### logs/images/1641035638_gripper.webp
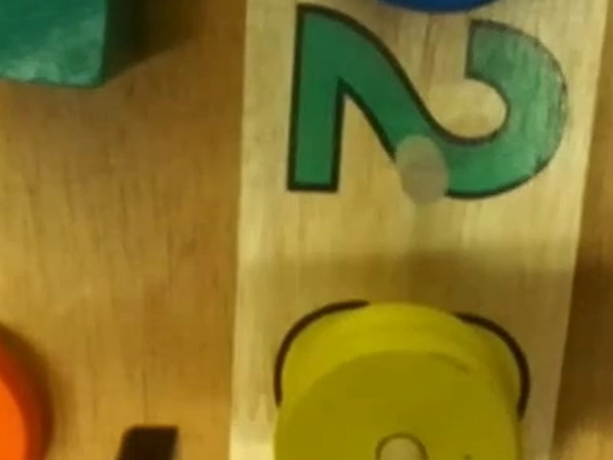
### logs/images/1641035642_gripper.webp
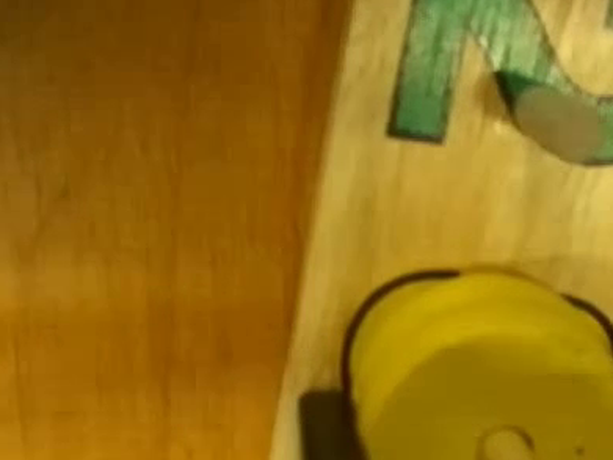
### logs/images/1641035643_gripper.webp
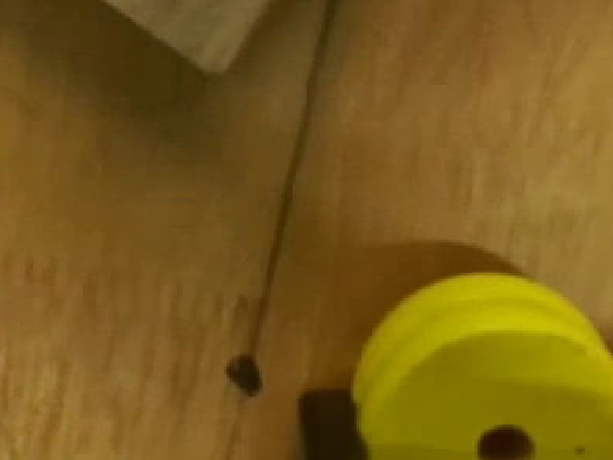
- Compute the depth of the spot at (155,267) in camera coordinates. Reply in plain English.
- Around 0.170 metres.
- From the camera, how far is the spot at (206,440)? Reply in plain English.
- The camera is 0.174 metres from the spot at (206,440).
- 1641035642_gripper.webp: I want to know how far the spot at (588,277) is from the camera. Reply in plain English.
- Somewhere near 0.163 metres.
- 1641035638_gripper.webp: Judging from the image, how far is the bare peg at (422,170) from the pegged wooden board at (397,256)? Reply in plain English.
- Looks like 0.015 metres.
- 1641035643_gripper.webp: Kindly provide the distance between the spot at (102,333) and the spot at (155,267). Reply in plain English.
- They're about 0.013 metres apart.
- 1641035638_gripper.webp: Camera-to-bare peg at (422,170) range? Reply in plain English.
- Depth: 0.186 metres.
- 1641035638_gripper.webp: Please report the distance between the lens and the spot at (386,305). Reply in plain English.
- Roughly 0.188 metres.
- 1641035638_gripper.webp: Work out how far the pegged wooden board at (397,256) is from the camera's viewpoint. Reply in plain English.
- It's about 0.192 metres away.
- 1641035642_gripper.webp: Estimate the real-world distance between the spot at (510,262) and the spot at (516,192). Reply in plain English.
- About 0.010 metres, straight-line.
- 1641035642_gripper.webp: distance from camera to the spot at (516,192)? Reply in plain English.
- Looks like 0.159 metres.
